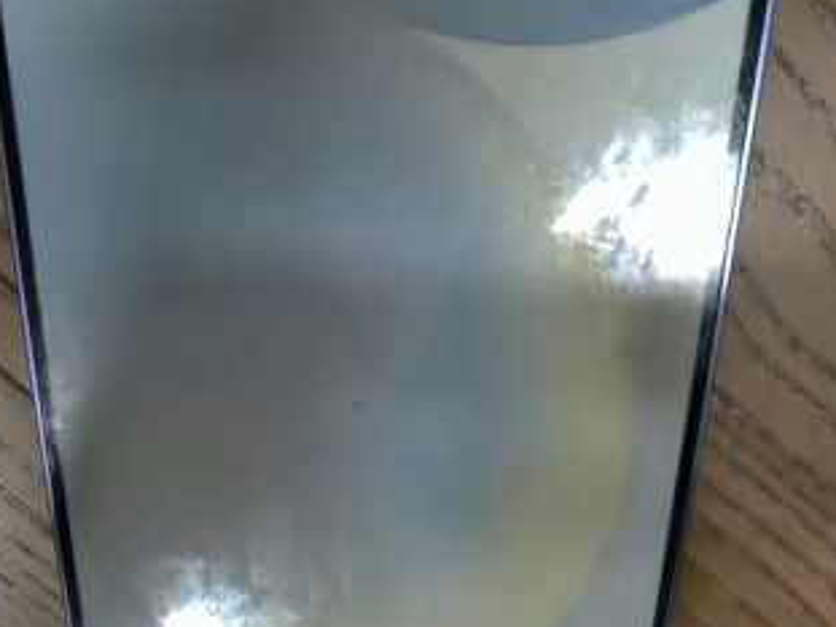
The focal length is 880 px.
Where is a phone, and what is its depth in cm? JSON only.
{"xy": [380, 141], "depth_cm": 8.7}
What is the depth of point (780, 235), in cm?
10.1
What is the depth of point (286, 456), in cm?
10.0
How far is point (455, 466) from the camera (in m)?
0.101
